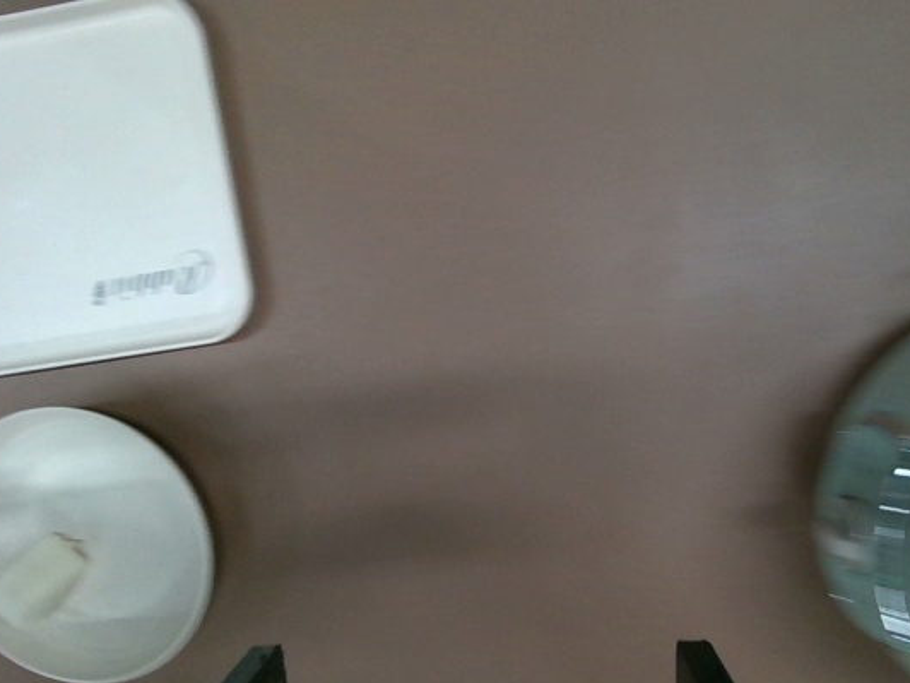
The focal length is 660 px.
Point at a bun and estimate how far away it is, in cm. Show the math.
Location: (35, 579)
Endpoints: (19, 558), (62, 601)
Size in the image = sqrt((62 - 19)^2 + (601 - 558)^2) = 61 px
True size: about 4.3 cm
Distance = focal length * true size / size in the image = 660 * 4.3 / 61 = 46.5 cm
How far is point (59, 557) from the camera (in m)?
0.47
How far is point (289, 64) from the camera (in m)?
0.41
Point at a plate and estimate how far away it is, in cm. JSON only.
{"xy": [88, 548], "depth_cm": 47.3}
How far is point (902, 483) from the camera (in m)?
0.31
